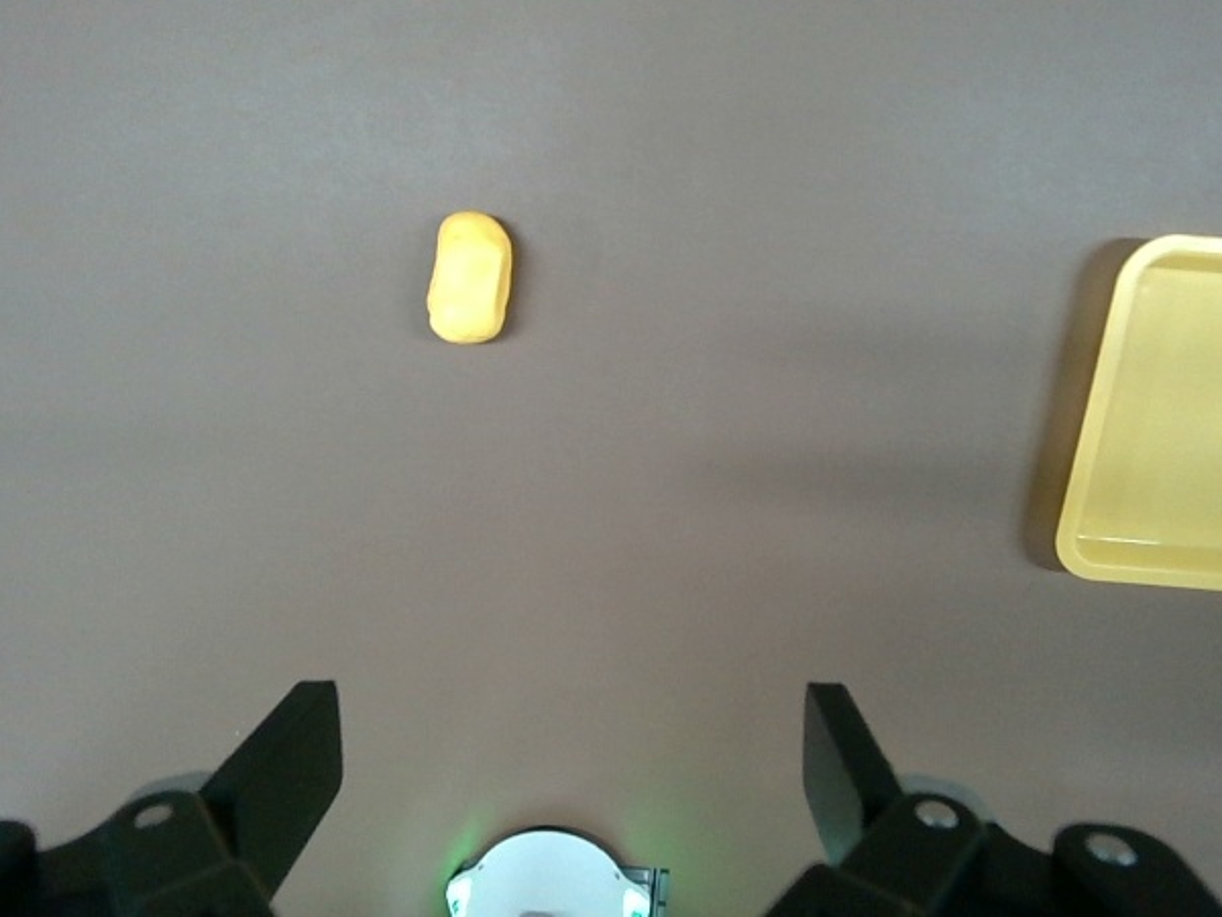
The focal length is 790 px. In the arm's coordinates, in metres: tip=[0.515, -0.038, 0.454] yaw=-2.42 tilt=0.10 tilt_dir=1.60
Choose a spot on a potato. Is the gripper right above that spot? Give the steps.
Potato: at (469, 278)
Where the gripper would land: (649, 417)
Offset right in the picture ~ -0.120 m
Offset up in the picture ~ 0.107 m
Picture right, in the arm's axes = (cos(yaw), sin(yaw)) = (cos(-2.42), sin(-2.42)) = (-0.751, -0.661)
Picture up, in the arm's axes = (-sin(yaw), cos(yaw)) = (0.661, -0.751)
Move = offset right * picture right + offset up * picture up = -0.120 * (-0.751, -0.661) + 0.107 * (0.661, -0.751) = (0.161, -0.001) m
New position = tip + move = (0.515, -0.038) + (0.161, -0.001) = (0.676, -0.039) m
Length of the move = sqrt(0.161**2 + (-0.001)**2) = 0.161 m
Lined up (within 0.02 m)? 0.161 >= 0.02, so no
